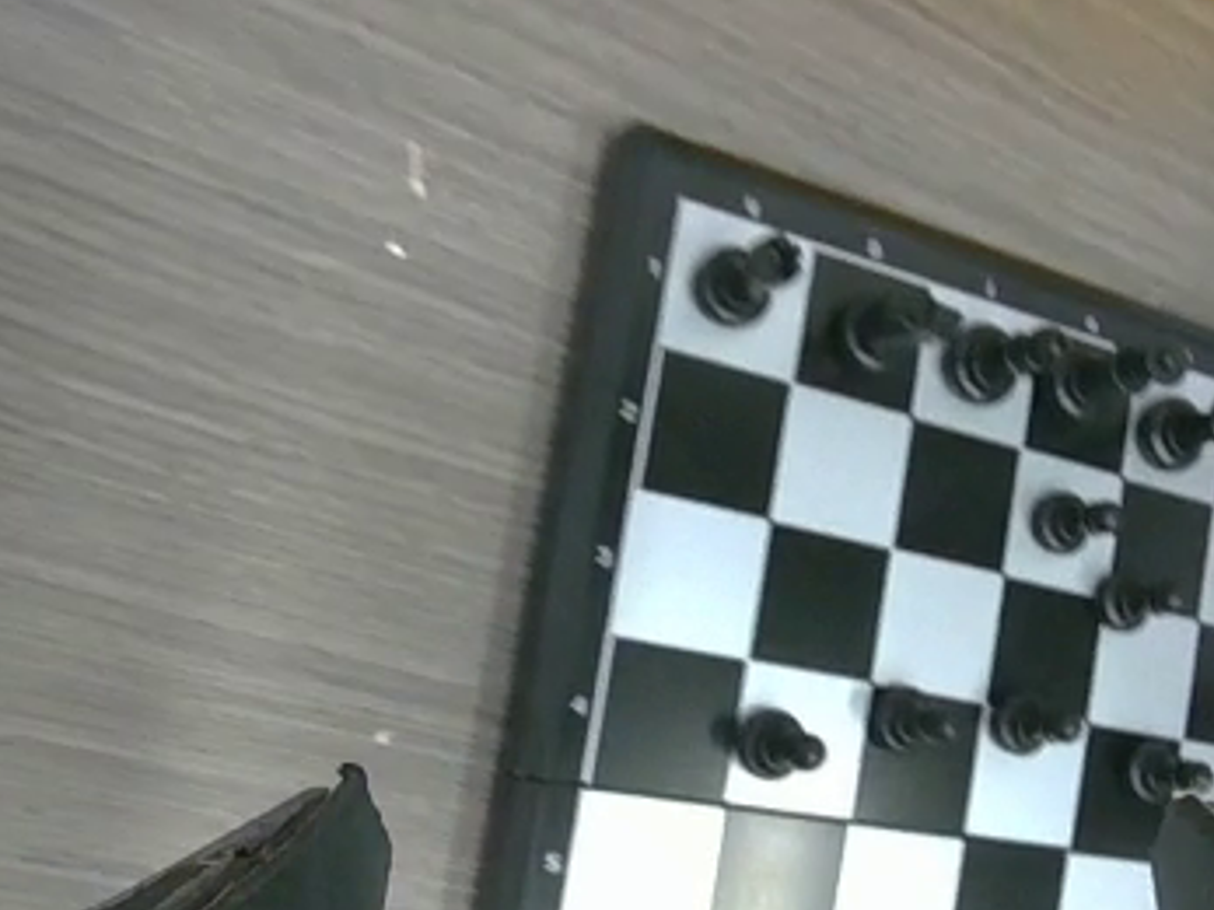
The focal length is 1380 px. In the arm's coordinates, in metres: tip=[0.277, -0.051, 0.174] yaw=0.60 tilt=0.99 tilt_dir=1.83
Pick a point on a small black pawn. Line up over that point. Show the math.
Small black pawn: pixel (739, 281)
Where the gripper would land: (446, 768)
Offset right in the image ≈ 0.053 m
Offset up in the image ≈ 0.102 m
Image right, in the arm's axes = (cos(yaw), sin(yaw)) = (cos(0.60), sin(0.60)) = (0.825, 0.565)
Image up, in the arm's axes = (-sin(yaw), cos(yaw)) = (-0.565, 0.825)
Move = offset right * image right + offset up * image up = 0.053 * (0.825, 0.565) + 0.102 * (-0.565, 0.825) = (-0.014, 0.114) m
Goal = tip + move = (0.277, -0.051) + (-0.014, 0.114) = (0.263, 0.063) m
Distance to move = sqrt((-0.014)^2 + 0.114^2) = 0.115 m
Lined up before moving (within 0.02 m)? 0.115 >= 0.02, so no
